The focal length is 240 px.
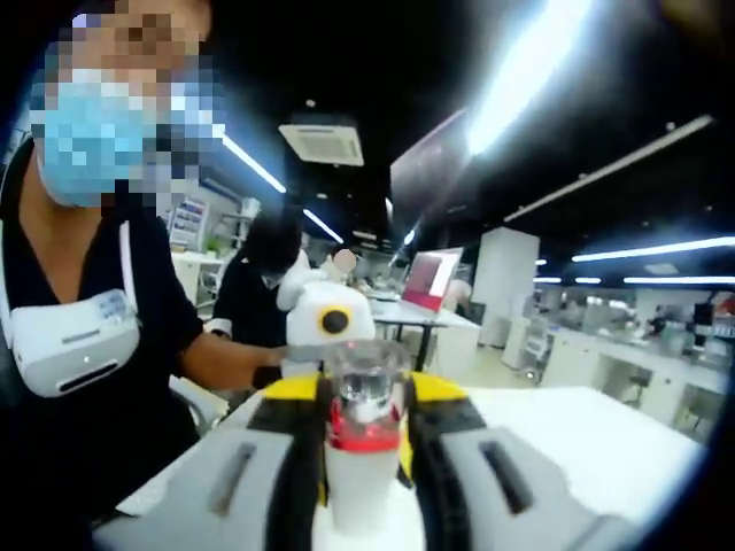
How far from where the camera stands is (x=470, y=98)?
162.6 cm

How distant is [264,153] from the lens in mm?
3397

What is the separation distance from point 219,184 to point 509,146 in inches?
246.69

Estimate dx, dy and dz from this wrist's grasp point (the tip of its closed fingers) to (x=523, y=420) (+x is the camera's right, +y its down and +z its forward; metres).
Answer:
(0.388, 0.325, 0.302)

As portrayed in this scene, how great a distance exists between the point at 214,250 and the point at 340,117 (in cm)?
285.5

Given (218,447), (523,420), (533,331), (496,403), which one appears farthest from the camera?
(533,331)

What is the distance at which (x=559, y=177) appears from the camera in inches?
88.04

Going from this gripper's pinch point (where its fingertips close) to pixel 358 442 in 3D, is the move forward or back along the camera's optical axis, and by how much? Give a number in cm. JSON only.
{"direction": "back", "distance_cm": 3.6}

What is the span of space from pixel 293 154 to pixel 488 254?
446.3cm

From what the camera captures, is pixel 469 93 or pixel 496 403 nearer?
pixel 496 403

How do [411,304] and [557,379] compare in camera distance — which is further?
[557,379]

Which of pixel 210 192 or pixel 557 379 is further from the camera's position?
pixel 210 192

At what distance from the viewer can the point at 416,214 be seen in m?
0.970

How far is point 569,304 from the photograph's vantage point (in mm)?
4073

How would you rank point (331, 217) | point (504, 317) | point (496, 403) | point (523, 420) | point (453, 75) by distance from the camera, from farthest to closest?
point (331, 217) > point (504, 317) > point (453, 75) > point (496, 403) > point (523, 420)

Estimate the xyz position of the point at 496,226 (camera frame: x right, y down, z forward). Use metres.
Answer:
(2.926, -1.015, 4.805)

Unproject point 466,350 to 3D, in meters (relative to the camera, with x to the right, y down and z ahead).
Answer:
(0.914, 0.722, 1.984)

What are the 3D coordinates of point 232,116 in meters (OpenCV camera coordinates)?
(-1.754, -2.033, 2.304)

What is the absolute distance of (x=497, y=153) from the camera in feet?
7.883

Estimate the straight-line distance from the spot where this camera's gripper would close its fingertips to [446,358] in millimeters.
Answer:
2144

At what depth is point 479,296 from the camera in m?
4.923

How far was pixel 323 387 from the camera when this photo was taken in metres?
0.100

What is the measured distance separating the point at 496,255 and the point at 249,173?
18.497ft

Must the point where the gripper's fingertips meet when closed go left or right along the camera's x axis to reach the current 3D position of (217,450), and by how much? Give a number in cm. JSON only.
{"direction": "left", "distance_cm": 5.7}

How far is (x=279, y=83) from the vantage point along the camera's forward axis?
1.720 m

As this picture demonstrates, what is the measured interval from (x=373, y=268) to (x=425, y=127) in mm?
3894

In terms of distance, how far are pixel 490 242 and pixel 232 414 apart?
5.582 m
